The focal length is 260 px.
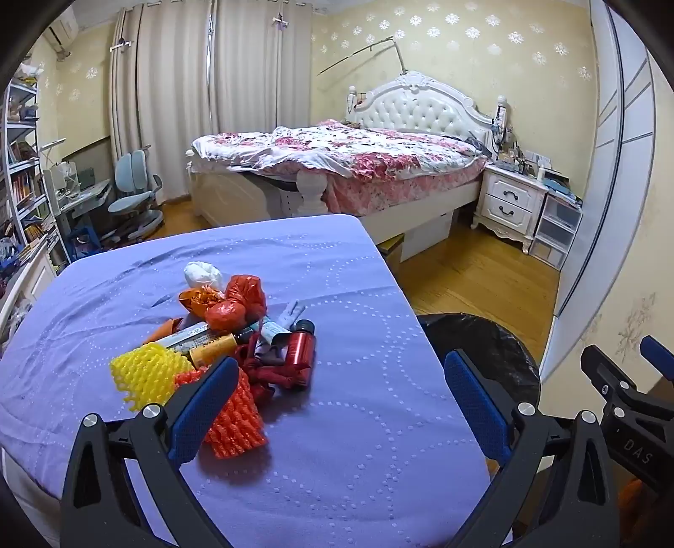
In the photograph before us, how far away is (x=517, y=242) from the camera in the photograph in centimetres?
177.1

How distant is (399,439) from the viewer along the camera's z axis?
6.74 inches

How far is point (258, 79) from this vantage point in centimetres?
222.3

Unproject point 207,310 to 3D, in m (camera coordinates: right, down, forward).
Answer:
(-0.134, 0.027, 0.240)

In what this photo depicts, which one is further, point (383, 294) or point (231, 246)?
point (231, 246)

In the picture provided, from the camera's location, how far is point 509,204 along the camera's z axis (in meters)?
1.577

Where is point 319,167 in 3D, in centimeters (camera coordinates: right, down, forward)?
(-5.2, -31.7, 65.8)

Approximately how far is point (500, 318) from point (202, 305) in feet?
4.258

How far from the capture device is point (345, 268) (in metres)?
0.357

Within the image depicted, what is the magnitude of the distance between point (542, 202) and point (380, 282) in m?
1.901

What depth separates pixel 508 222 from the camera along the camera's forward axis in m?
1.643

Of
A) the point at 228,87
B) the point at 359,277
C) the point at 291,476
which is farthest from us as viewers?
the point at 228,87

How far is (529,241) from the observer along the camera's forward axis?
157.7cm

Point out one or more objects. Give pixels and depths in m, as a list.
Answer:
- worktop (337,443): 0.172 m

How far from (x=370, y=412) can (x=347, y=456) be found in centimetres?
4.3

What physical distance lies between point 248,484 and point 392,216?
44.09 inches

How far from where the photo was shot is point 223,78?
196.2 centimetres

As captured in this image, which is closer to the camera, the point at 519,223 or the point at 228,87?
the point at 519,223
